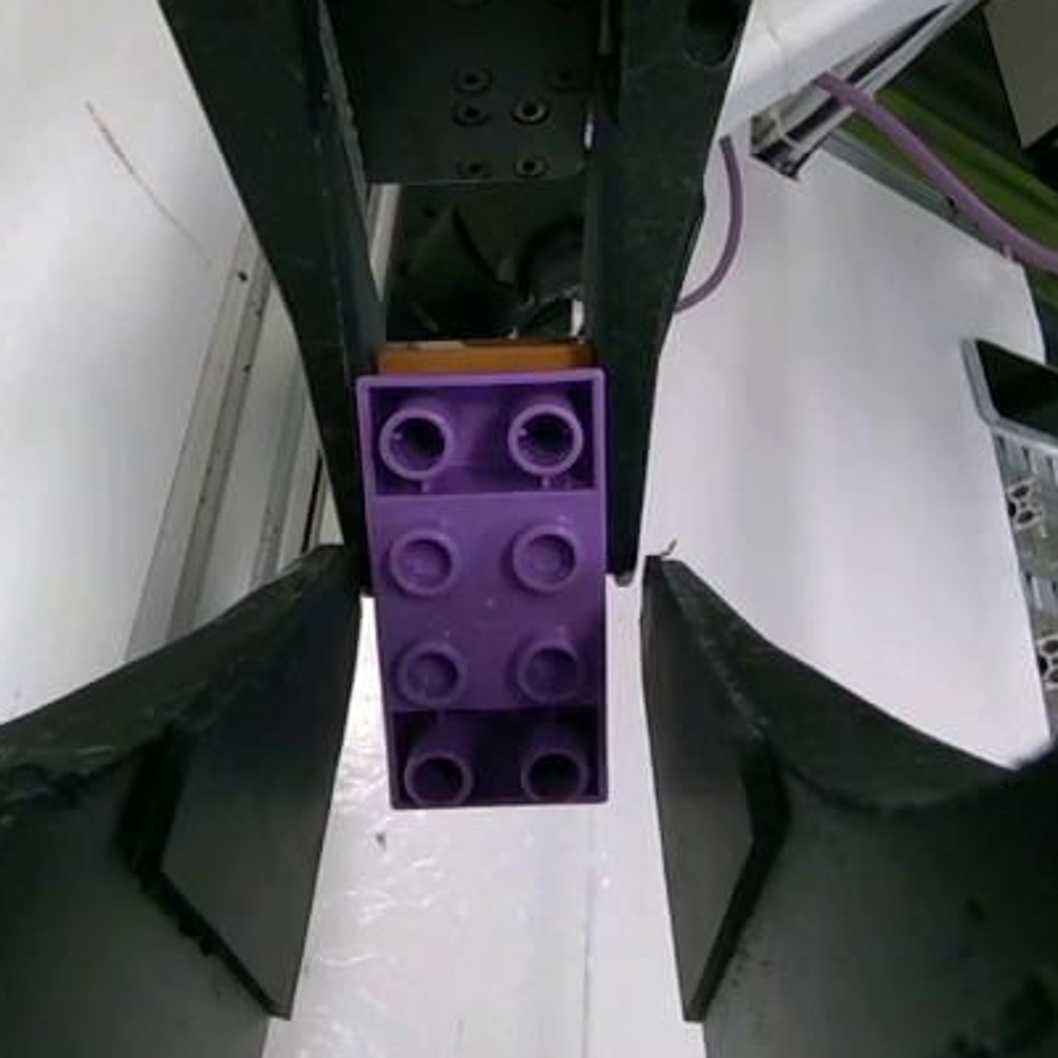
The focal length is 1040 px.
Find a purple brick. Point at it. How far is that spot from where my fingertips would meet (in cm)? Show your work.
Where the fingertips would meet: at (491, 575), depth ≈ 14.9 cm
Purple brick: at (485, 464), depth ≈ 13.8 cm
Forward = object depth - fingertip depth = 13.8 - 14.9 = -1.1 cm
Right of the fingertips ≈ 0.0 cm
Down from the fingertips ≈ -1.6 cm
Straight-line distance = √(forward² + right² + down²) = √((-1.1)² + 0.0² + (-1.6)²) = 1.9 cm
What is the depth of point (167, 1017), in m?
0.08
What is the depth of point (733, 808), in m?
0.08
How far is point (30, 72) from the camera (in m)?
0.48
